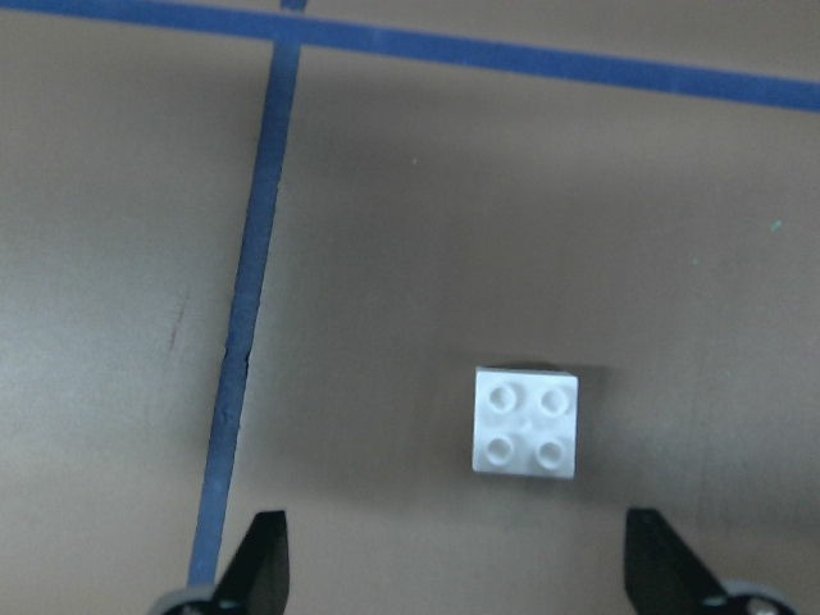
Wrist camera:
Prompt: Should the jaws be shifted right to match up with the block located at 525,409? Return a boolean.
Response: True

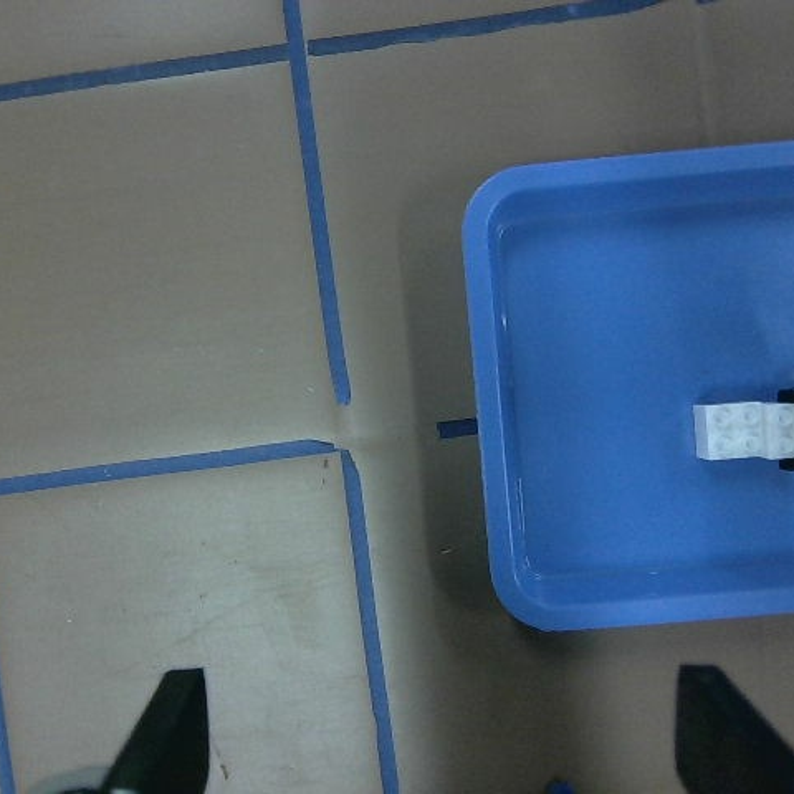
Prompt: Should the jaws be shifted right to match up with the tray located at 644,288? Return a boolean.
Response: True

